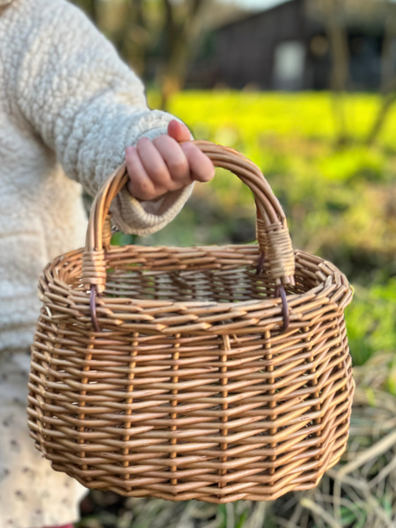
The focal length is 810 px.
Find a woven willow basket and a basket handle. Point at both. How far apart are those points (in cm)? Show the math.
Woven willow basket: pixel (193, 360), depth ≈ 51.8 cm
Basket handle: pixel (219, 158), depth ≈ 55.5 cm
Difference in the image plane ≈ 13.5 cm
Depth difference = 55.5 − 51.8 = 3.7 cm
Straight-line distance = √(difference in the image plane² + depth difference²) = √(13.5² + 3.7²) = 14.0 cm
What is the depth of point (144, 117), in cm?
62.0
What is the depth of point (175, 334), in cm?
51.7
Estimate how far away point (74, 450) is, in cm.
53.5
